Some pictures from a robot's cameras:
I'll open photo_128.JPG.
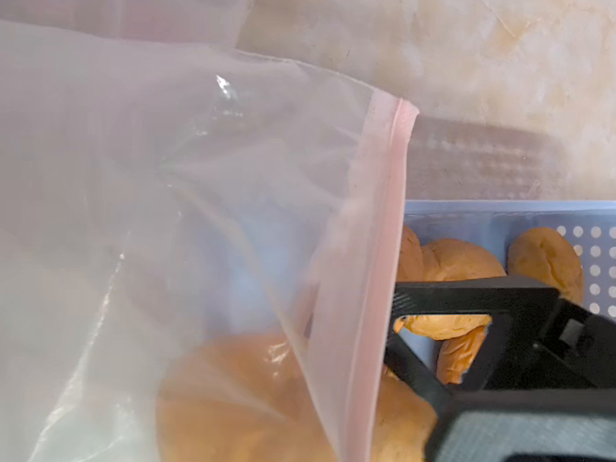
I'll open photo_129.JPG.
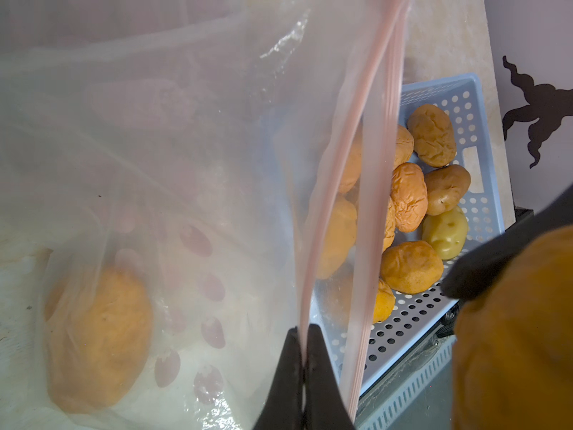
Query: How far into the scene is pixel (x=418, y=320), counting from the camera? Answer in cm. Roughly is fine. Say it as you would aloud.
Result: twenty-eight centimetres
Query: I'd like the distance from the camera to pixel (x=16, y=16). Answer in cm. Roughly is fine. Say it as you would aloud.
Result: eighteen centimetres
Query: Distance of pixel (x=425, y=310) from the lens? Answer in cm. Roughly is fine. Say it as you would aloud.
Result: twenty-nine centimetres
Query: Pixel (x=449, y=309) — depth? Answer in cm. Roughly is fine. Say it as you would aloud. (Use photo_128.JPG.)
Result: sixteen centimetres
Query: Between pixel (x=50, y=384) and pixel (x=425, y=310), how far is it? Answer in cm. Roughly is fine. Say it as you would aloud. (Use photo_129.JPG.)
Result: thirty-five centimetres
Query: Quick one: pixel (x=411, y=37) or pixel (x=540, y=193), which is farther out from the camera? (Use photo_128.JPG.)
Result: pixel (x=540, y=193)
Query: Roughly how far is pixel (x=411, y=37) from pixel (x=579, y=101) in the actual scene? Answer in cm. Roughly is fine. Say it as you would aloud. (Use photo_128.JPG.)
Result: twenty-two centimetres
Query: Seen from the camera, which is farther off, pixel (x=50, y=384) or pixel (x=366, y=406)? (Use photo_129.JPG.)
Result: pixel (x=366, y=406)
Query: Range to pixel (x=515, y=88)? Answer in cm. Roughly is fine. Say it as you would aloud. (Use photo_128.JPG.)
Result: thirty-nine centimetres
